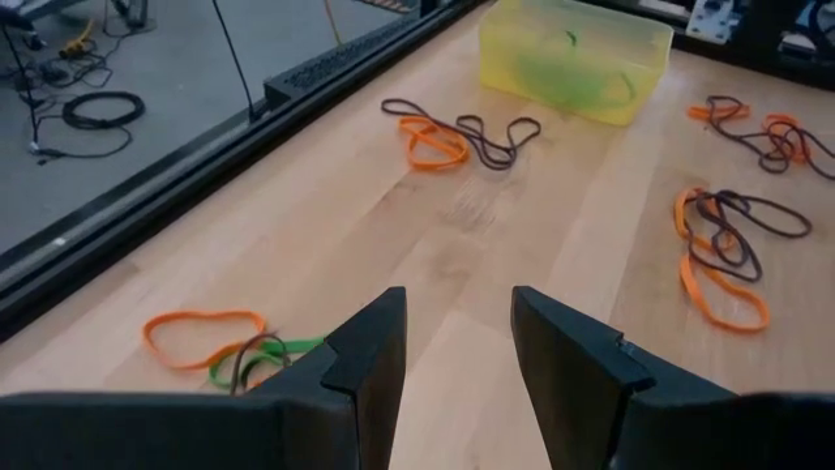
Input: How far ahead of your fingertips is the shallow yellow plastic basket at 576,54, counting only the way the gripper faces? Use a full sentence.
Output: The gripper's remaining advance to be level with the shallow yellow plastic basket at 576,54 is 35.0 cm.
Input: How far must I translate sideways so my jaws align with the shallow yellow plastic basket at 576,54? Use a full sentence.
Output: To line the gripper up with the shallow yellow plastic basket at 576,54, it needs to move 13.9 cm to the right.
